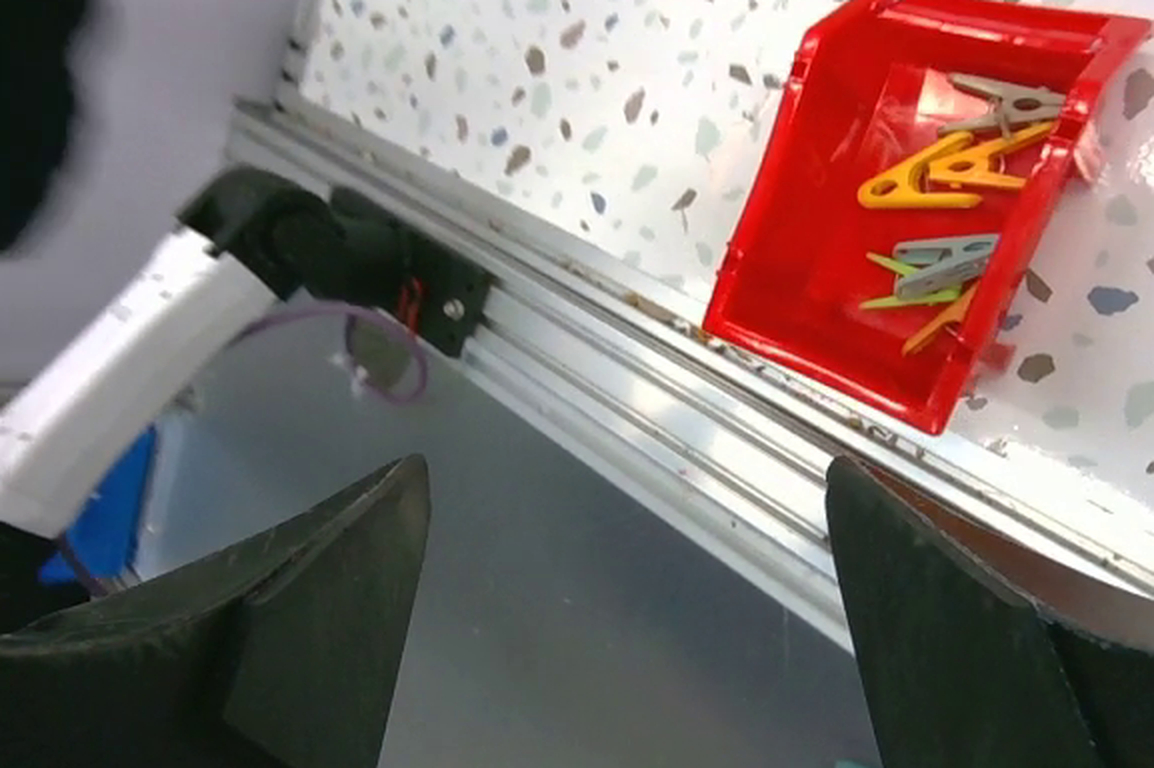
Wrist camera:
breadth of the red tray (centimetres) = 12.0
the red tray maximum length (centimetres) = 17.7
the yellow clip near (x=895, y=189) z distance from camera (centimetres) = 37.8
